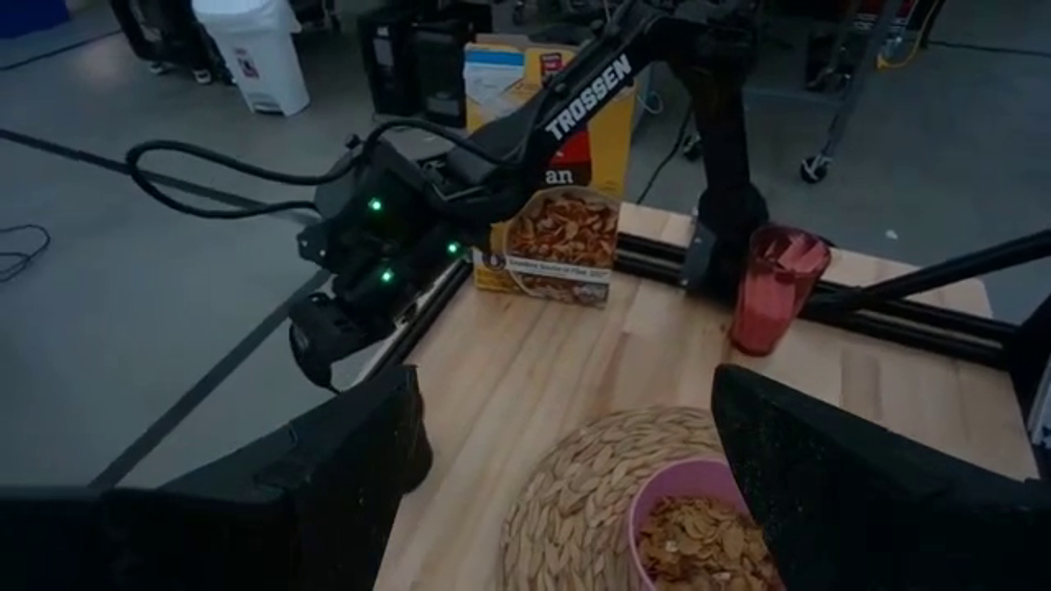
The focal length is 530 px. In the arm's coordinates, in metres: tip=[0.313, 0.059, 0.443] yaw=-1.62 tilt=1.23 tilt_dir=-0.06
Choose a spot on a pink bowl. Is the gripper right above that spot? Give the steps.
Pink bowl: pixel (698, 476)
Where the gripper would land: below the image
Error right in the image ~ 0.154 m
Error up in the image ~ 0.210 m
Image right, in the arm's axes = (cos(yaw), sin(yaw)) = (cos(-1.62), sin(-1.62)) = (-0.049, -0.999)
Image up, in the arm's axes = (-sin(yaw), cos(yaw)) = (0.999, -0.049)
Move = error right * image right + error up * image up = 0.154 * (-0.049, -0.999) + 0.210 * (0.999, -0.049) = (0.202, -0.164) m
Target = tip + move = (0.313, 0.059) + (0.202, -0.164) = (0.515, -0.105) m
Length of the move = sqrt(0.202**2 + (-0.164)**2) = 0.260 m
Lined up (within 0.02 m)? 0.260 >= 0.02, so no
